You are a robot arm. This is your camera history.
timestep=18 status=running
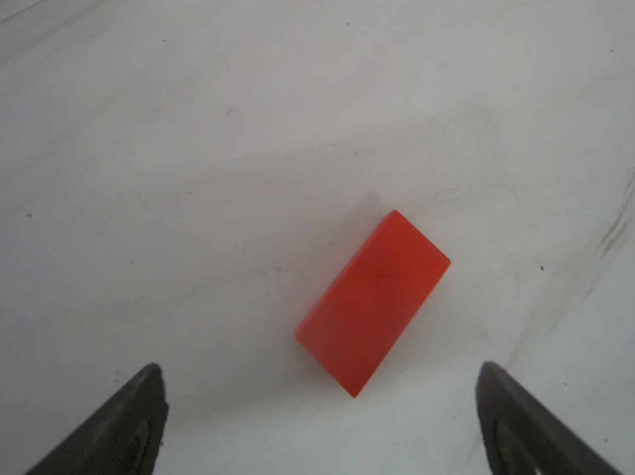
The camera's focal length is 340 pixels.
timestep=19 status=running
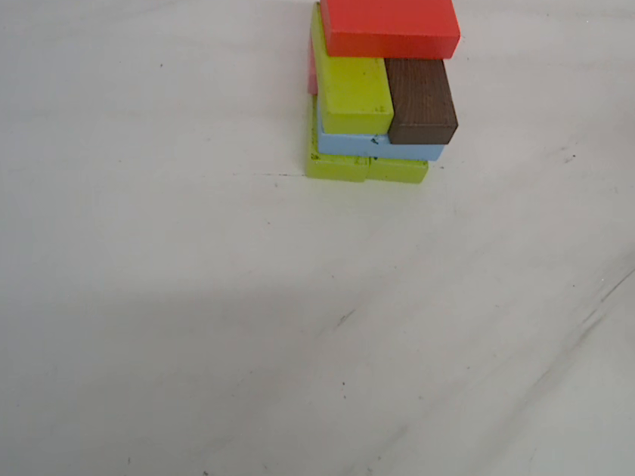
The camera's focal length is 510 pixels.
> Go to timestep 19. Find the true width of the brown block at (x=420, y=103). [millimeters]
28
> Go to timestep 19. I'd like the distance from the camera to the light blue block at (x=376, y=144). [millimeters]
239
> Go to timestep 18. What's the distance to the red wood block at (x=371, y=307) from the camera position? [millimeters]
128
